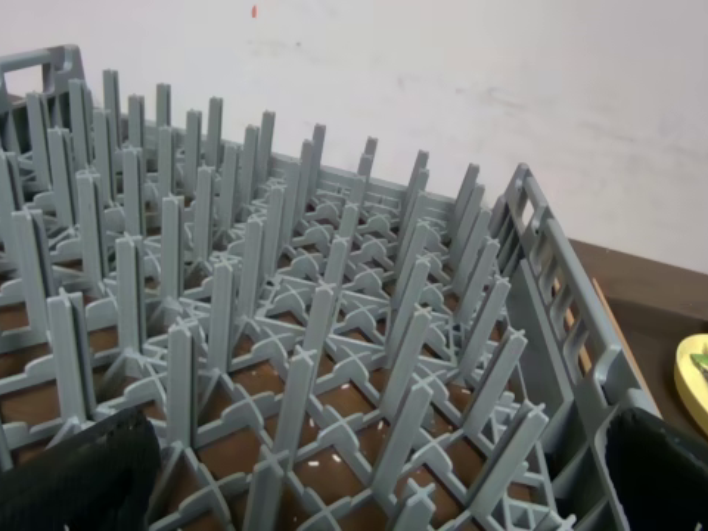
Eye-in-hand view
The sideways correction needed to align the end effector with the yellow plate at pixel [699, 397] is 26.0cm to the right.
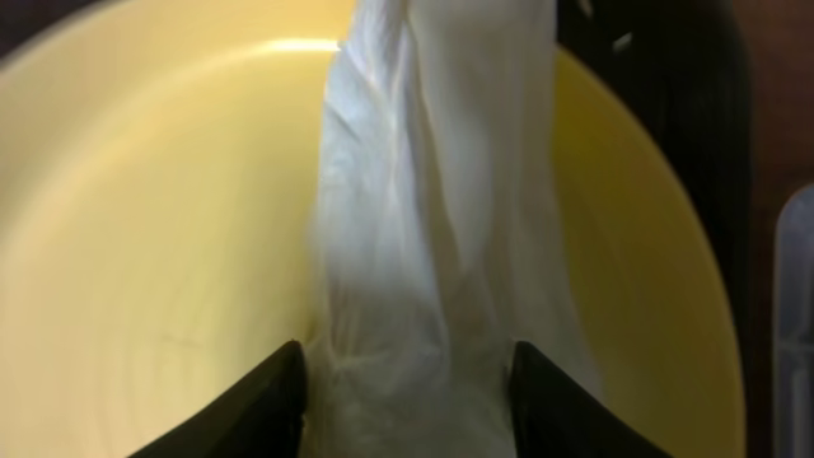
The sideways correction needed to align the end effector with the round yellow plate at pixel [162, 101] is 6.0cm to the left.
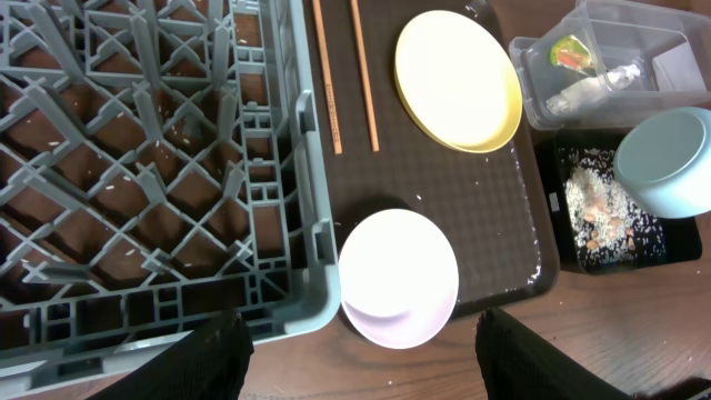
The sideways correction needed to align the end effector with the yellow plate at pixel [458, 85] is 12.3cm to the right.
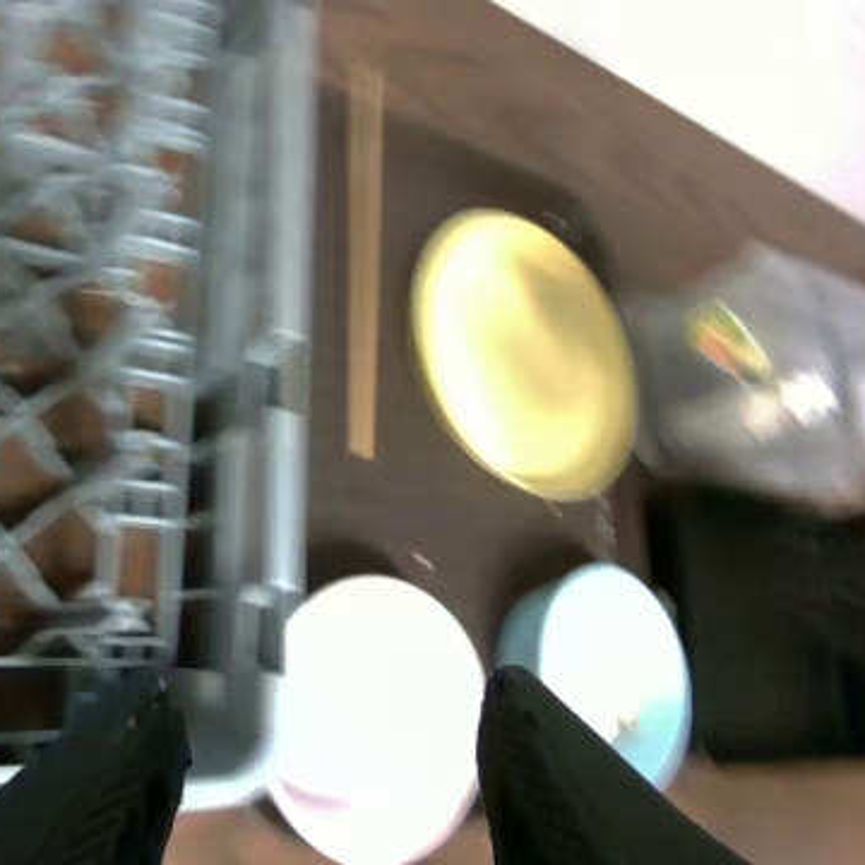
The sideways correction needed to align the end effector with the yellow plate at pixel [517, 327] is 13.0cm to the right.
